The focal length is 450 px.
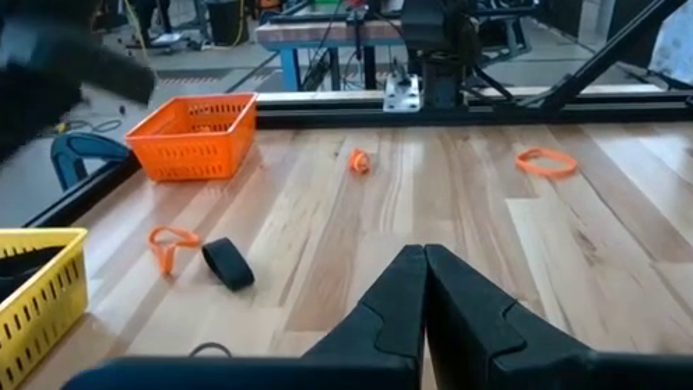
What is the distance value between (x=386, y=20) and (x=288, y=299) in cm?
142.4

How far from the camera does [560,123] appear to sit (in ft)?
1.889

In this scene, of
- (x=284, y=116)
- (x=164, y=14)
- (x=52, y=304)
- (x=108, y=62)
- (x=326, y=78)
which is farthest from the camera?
(x=164, y=14)

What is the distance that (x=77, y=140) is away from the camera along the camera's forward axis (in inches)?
20.95

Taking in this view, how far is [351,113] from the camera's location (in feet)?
2.030

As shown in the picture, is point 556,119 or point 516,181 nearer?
point 516,181

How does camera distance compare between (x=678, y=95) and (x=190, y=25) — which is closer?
(x=678, y=95)

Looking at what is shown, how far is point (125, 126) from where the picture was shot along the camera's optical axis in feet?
11.380

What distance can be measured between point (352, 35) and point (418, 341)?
162.6 centimetres

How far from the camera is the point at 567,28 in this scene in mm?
4282

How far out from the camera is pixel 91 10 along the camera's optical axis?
0.852 ft

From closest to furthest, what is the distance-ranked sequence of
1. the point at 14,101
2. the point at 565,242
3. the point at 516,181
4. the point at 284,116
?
the point at 14,101, the point at 565,242, the point at 516,181, the point at 284,116

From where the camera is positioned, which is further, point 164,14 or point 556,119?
point 164,14

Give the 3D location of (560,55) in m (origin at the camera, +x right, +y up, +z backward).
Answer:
(1.826, 1.191, -3.680)

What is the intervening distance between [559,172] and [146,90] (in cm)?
38.7

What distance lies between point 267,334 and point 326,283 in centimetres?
5.9

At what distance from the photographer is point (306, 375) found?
0.035 meters

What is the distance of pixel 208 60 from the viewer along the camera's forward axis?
476.6 cm

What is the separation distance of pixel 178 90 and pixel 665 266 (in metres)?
3.929

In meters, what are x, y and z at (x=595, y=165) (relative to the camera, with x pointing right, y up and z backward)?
(0.269, 0.032, -0.465)

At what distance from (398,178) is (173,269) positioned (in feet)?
0.763

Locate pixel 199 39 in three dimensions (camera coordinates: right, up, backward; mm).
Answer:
(-1619, 1719, -5125)

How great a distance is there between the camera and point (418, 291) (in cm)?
7.8
